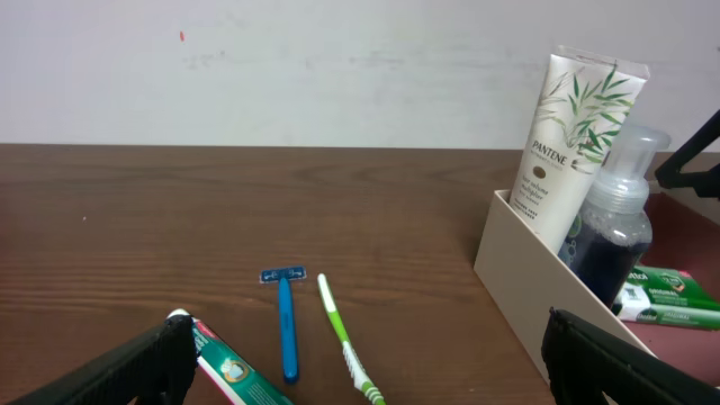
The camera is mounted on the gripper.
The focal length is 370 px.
Rotate the picture 90 degrees anticlockwise: which edge, bottom or top, is the box seen at 531,282 now closer to?
1) bottom
2) top
2)
When the wrist drifts left in the image from above the tube seen at 593,82, is it going away from or toward the toothbrush seen at 363,384?
1) toward
2) away from
1)
Which side of the frame should the arm head for if it wants to touch the box seen at 531,282: right or left?
1) left
2) right
2)
A graduated filter darkens the photo progressively toward its top edge. Which of the toothbrush seen at 363,384 or the tube seen at 593,82 gets darkened more?
1) the toothbrush
2) the tube
2)
If the picture were mirrored top-to-bottom, would the toothbrush seen at 363,384 then sit nearer the bottom edge than the tube seen at 593,82?
1) yes
2) no
2)
The arm must reach the tube seen at 593,82, starting from the toothbrush seen at 363,384; which direction across the image is that, left or right?
1) right
2) left
1)
